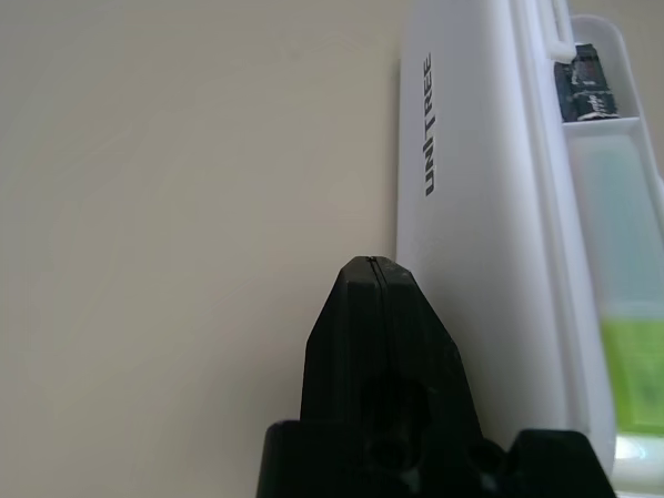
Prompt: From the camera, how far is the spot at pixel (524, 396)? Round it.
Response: Somewhere near 9 centimetres.

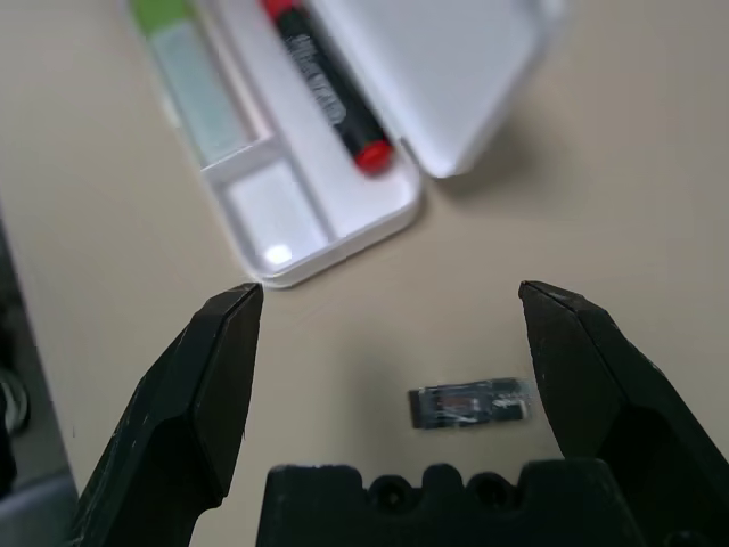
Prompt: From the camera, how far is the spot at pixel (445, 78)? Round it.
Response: Somewhere near 17 centimetres.

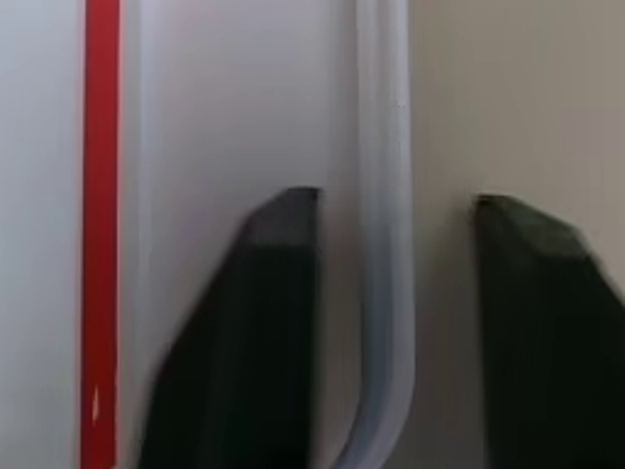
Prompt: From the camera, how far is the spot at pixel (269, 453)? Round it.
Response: Somewhere near 8 centimetres.

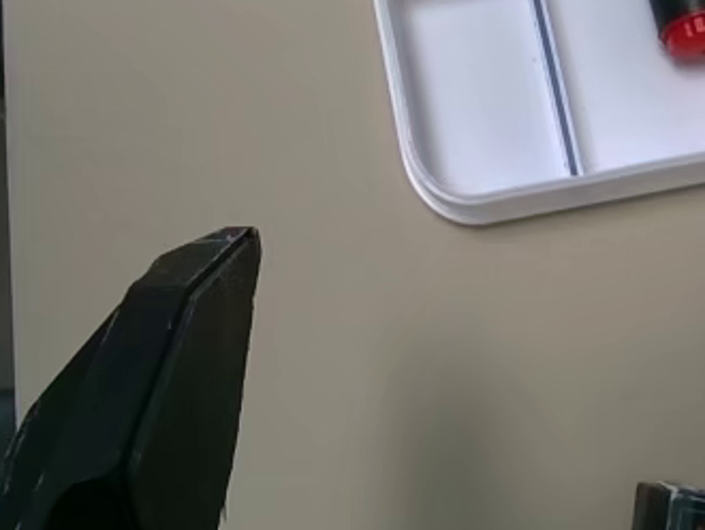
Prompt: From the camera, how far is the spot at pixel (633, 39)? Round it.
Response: Somewhere near 19 centimetres.

